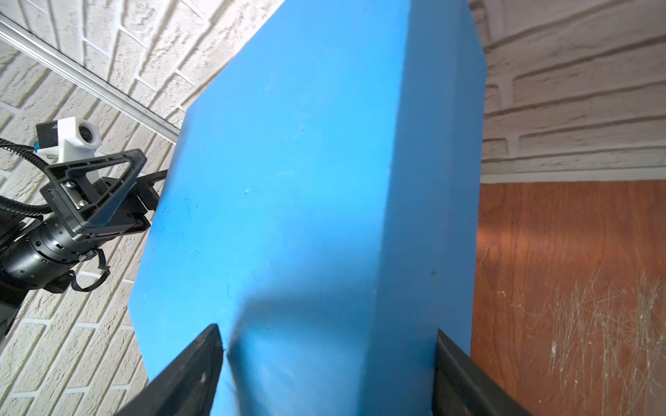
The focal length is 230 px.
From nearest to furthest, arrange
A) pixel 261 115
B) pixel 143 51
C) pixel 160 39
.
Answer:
pixel 261 115 → pixel 160 39 → pixel 143 51

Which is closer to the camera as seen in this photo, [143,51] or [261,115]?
[261,115]

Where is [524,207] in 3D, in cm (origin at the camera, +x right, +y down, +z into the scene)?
(29.2, 0.1, 34.1)

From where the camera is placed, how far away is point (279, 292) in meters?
0.09

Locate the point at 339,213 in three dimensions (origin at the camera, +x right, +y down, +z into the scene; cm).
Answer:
(0.5, 0.2, 7.8)

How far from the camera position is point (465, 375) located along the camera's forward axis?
0.233 feet

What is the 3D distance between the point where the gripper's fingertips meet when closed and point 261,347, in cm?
2.6

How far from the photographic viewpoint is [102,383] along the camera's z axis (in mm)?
631

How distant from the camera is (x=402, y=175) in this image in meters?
0.07

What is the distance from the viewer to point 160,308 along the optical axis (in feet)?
0.59

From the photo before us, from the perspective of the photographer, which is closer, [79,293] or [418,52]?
[418,52]

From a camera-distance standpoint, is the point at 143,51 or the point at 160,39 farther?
the point at 143,51

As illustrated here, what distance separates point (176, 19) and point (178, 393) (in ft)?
1.54

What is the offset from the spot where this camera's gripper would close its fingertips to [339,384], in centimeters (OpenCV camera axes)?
(0.3, -0.4, -3.0)

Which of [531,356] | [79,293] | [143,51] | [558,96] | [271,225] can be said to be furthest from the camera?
[79,293]

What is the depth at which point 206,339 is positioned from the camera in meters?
0.08

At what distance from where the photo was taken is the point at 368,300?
2.58 inches

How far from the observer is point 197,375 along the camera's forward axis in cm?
7.7

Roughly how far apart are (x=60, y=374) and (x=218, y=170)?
82.4 centimetres

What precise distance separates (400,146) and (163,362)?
18.6 cm

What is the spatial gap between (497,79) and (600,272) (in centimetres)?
23.9

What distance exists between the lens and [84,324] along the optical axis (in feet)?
1.99

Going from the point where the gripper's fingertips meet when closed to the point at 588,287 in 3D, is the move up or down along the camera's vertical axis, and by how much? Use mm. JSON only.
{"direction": "down", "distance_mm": 37}

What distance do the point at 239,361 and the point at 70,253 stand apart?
0.29m

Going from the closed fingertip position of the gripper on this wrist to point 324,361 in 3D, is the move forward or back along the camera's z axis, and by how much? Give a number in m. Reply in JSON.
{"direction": "back", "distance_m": 0.025}

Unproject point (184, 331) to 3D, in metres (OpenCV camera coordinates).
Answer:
(-0.083, 0.069, 0.138)

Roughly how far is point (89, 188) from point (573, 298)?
56.0cm
